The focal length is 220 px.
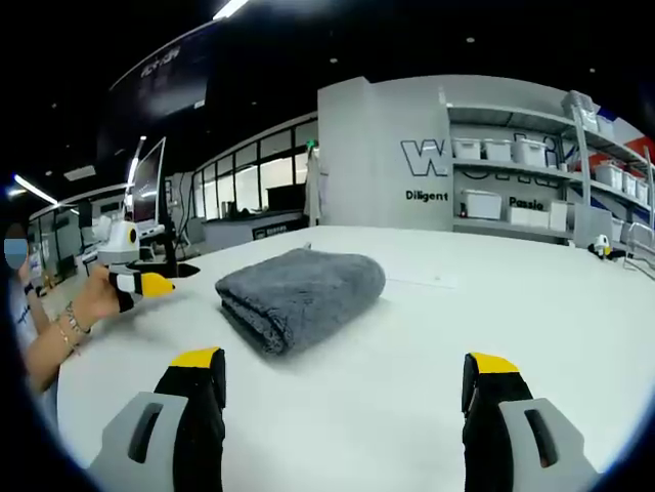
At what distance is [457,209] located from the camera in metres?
2.175

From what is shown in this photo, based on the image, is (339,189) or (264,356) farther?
(339,189)

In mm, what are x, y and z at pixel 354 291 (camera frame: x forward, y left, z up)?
(246, -17, -41)

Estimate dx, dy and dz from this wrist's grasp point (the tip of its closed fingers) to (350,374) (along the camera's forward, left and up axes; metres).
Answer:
(0.046, 0.002, -0.051)

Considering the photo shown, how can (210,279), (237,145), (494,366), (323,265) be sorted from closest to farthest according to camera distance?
1. (494,366)
2. (323,265)
3. (210,279)
4. (237,145)

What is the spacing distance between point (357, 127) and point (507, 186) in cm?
196.2

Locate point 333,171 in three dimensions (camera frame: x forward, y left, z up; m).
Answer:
(2.699, 0.086, 1.101)

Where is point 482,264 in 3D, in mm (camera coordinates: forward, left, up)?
(437, -340, -22)

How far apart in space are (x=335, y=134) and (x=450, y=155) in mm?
1599

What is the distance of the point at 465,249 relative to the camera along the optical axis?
58.0cm

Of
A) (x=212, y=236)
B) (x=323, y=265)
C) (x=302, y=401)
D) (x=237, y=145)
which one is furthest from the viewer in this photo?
(x=237, y=145)

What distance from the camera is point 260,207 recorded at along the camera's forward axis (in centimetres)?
438.9

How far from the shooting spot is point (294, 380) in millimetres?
166

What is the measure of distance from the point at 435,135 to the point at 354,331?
8.645 feet

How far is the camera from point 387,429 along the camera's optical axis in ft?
0.370

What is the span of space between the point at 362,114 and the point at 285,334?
9.470ft

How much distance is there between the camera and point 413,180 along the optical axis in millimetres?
2386

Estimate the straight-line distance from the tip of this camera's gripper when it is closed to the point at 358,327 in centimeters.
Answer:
12.6

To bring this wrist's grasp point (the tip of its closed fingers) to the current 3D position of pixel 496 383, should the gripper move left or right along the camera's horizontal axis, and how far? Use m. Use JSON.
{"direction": "right", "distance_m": 0.053}

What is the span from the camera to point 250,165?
4292mm

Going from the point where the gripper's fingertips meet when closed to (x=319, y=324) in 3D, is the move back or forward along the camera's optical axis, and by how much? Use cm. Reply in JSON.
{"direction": "forward", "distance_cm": 7.9}

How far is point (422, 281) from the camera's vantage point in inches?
14.70

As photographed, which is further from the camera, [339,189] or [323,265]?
[339,189]

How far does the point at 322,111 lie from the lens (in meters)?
2.518

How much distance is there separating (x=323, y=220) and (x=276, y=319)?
109.20 inches

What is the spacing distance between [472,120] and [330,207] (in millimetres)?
2113

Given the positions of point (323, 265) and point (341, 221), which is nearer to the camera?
point (323, 265)
